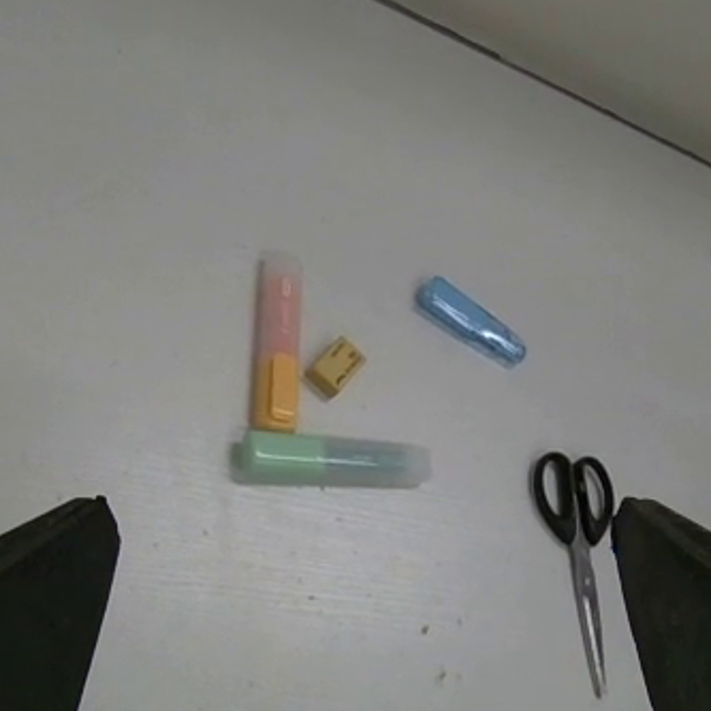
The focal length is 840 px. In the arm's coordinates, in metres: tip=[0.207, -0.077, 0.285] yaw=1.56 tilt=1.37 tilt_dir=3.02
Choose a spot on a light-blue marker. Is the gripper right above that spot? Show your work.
Light-blue marker: pixel (470, 321)
Spot straight below the gripper: (91, 707)
Offset right in the image ≈ 0.205 m
Offset up in the image ≈ 0.256 m
Image right, in the arm's axes = (cos(yaw), sin(yaw)) = (cos(1.56), sin(1.56)) = (0.011, 1.000)
Image up, in the arm's axes = (-sin(yaw), cos(yaw)) = (-1.000, 0.011)
Move = offset right × image right + offset up × image up = 0.205 × (0.011, 1.000) + 0.256 × (-1.000, 0.011) = (-0.254, 0.208) m
Target = tip + move = (0.207, -0.077) + (-0.254, 0.208) = (-0.047, 0.131) m
Distance to move = √((-0.254)² + 0.208²) = 0.328 m
Lined up (within 0.02 m)? 0.328 ≥ 0.02, so no
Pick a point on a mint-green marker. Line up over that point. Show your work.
Mint-green marker: pixel (327, 460)
Spot straight below the gripper: (91, 707)
Offset right in the image ≈ 0.105 m
Offset up in the image ≈ 0.135 m
Image right, in the arm's axes = (cos(yaw), sin(yaw)) = (cos(1.56), sin(1.56)) = (0.011, 1.000)
Image up, in the arm's axes = (-sin(yaw), cos(yaw)) = (-1.000, 0.011)
Move = offset right × image right + offset up × image up = 0.105 × (0.011, 1.000) + 0.135 × (-1.000, 0.011) = (-0.134, 0.106) m
Target = tip + move = (0.207, -0.077) + (-0.134, 0.106) = (0.073, 0.029) m
Distance to move = √((-0.134)² + 0.106²) = 0.171 m
Already lined up (within 0.02 m)? 0.171 ≥ 0.02, so no
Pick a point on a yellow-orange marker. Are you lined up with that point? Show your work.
Yellow-orange marker: pixel (276, 368)
Spot straight below the gripper: (91, 707)
Offset right in the image ≈ 0.071 m
Offset up in the image ≈ 0.184 m
Image right, in the arm's axes = (cos(yaw), sin(yaw)) = (cos(1.56), sin(1.56)) = (0.011, 1.000)
Image up, in the arm's axes = (-sin(yaw), cos(yaw)) = (-1.000, 0.011)
Move = offset right × image right + offset up × image up = 0.071 × (0.011, 1.000) + 0.184 × (-1.000, 0.011) = (-0.183, 0.073) m
Target = tip + move = (0.207, -0.077) + (-0.183, 0.073) = (0.024, -0.004) m
Distance to move = √((-0.183)² + 0.073²) = 0.197 m
Lined up (within 0.02 m)? 0.197 ≥ 0.02, so no
